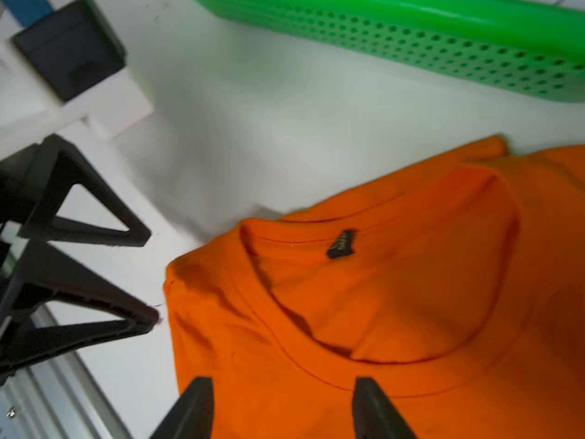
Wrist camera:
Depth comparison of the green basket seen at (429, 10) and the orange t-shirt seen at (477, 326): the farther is the orange t-shirt.
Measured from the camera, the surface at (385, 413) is 8 centimetres away.
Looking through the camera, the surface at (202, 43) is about 28 centimetres away.
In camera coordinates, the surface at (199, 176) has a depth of 26 centimetres.
